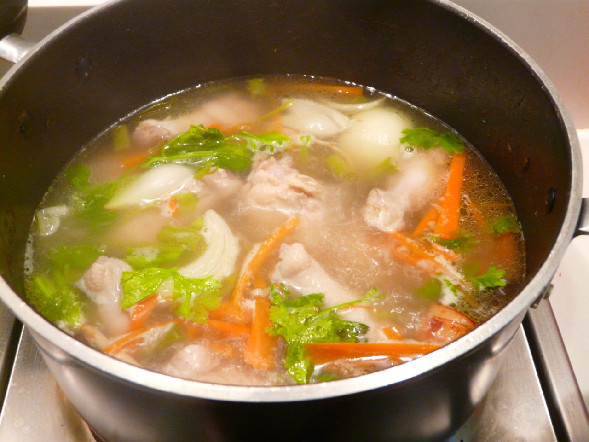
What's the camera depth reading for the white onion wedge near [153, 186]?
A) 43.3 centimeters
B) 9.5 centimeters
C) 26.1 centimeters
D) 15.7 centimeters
A)
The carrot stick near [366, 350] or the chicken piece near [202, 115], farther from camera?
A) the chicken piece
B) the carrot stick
A)
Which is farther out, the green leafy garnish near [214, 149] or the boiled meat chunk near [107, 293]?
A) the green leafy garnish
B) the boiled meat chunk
A)
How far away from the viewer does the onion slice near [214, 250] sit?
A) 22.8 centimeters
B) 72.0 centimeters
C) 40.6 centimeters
C)
